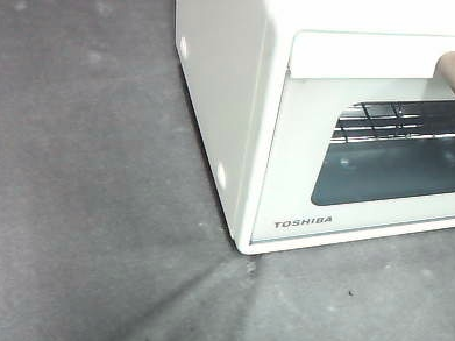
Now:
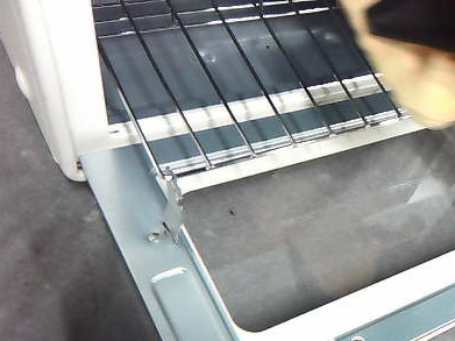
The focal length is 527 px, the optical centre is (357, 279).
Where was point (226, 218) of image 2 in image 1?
[345, 297]
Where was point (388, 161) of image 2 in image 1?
out of view
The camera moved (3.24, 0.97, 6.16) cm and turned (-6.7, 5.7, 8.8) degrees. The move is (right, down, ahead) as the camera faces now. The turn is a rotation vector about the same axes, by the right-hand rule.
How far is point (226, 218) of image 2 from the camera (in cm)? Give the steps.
Match in image 1: (345, 297)
Lens distortion: small
Without the rotation = (345, 297) rotated by (6.7, -5.7, -8.8) degrees = (290, 241)
Disparity in x = 290 - 226 = 64 px
Pixels from centre = 290 - 357 = -67 px
Depth = (focal length · move right - pixels from centre · move ahead) / disparity = (527 · 3.24 - (-67) · 6.16) / 64 = (1707.48 - (-412.72)) / 64 = 2120.2 / 64 = 33.1 cm
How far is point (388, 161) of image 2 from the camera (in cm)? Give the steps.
Match in image 1: out of view, so can't triangulate
Depth ≈ 39.4 cm
